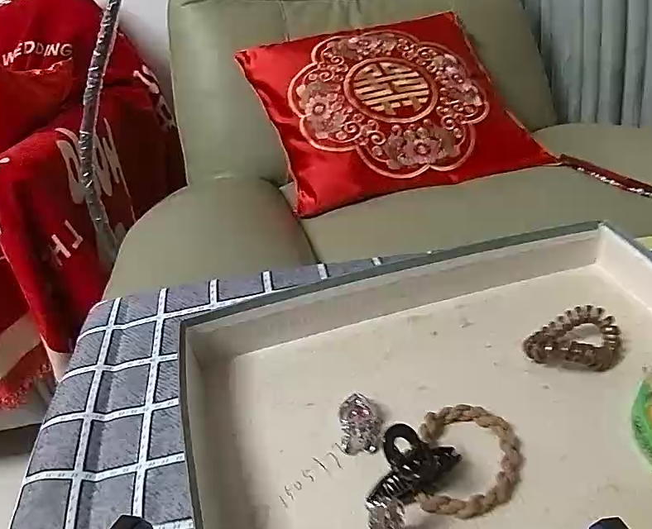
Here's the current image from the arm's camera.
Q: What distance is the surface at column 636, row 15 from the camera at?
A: The distance between the lens and the surface at column 636, row 15 is 80 cm.
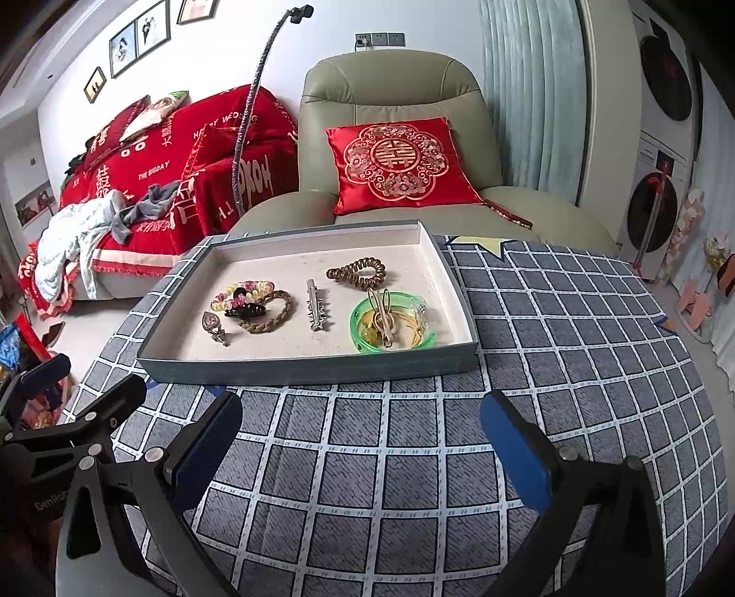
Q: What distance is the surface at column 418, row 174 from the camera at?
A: The distance between the lens and the surface at column 418, row 174 is 71 cm.
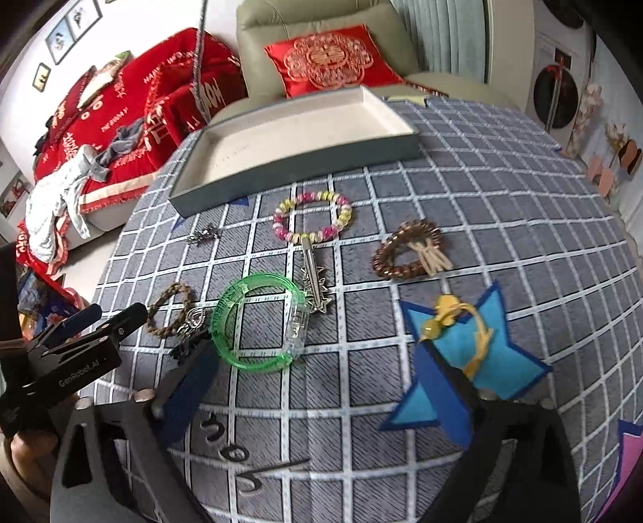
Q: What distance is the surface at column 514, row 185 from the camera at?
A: The distance between the lens and the surface at column 514, row 185 is 20 cm.
